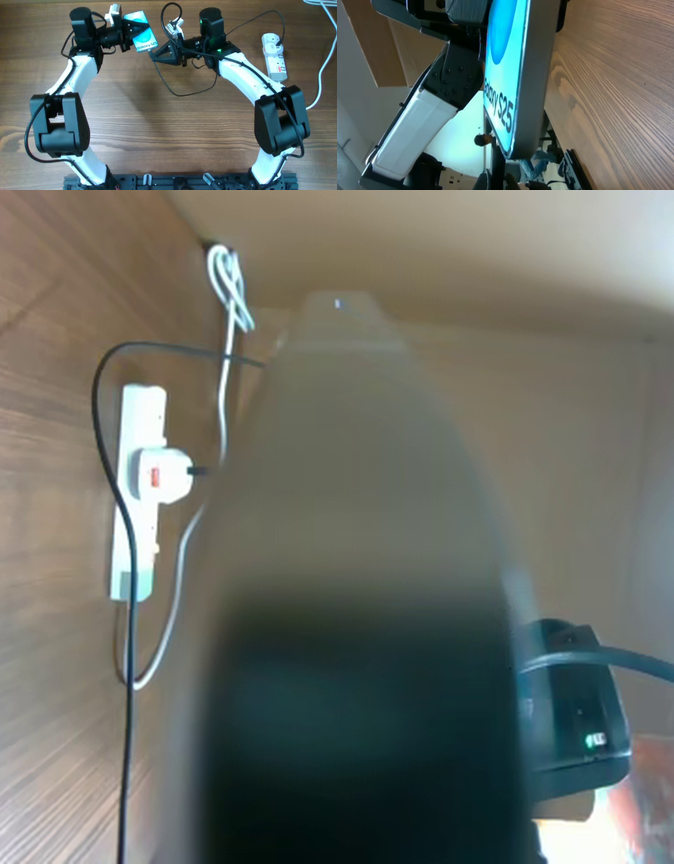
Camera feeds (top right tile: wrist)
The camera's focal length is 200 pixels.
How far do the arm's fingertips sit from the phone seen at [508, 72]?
approx. 5.9 centimetres
